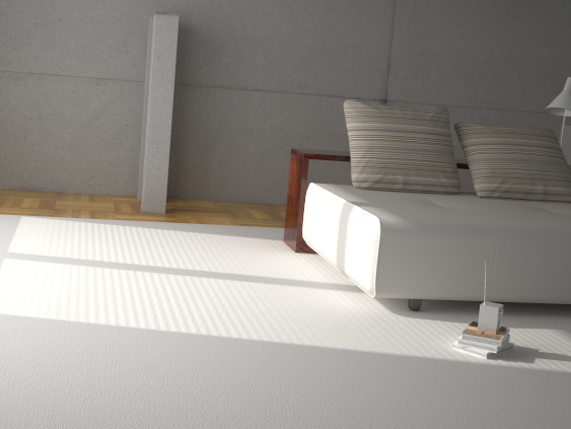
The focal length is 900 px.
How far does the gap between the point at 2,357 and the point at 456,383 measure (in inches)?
75.1

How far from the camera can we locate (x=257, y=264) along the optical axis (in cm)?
593

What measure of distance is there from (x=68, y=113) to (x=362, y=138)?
3276mm

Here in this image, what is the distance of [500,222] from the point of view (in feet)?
16.8

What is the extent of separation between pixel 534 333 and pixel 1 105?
536 centimetres

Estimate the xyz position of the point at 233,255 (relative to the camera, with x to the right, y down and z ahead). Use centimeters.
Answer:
(-36, 28, 616)

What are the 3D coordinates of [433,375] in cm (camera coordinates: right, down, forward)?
(64, 70, 395)

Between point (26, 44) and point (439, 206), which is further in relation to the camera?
point (26, 44)

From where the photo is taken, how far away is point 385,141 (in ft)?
20.4

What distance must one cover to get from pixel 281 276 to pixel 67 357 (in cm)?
210

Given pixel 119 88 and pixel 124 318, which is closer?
pixel 124 318

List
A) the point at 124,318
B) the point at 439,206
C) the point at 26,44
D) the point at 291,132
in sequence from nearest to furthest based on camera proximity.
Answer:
the point at 124,318
the point at 439,206
the point at 26,44
the point at 291,132

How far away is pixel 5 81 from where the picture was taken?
8071 millimetres

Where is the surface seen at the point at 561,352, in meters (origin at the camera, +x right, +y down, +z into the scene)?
(1.36, 0.68, 4.51)

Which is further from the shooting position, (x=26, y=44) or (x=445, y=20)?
(x=445, y=20)

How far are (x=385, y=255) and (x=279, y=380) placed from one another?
1.38 meters

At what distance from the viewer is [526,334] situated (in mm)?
4788

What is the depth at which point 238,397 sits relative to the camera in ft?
11.4

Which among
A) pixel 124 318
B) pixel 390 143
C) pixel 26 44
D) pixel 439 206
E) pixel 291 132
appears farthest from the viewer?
pixel 291 132

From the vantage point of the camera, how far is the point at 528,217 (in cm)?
544

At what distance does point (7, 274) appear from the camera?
5.05 metres

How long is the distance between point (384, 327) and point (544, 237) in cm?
111

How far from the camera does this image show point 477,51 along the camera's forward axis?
29.6 feet
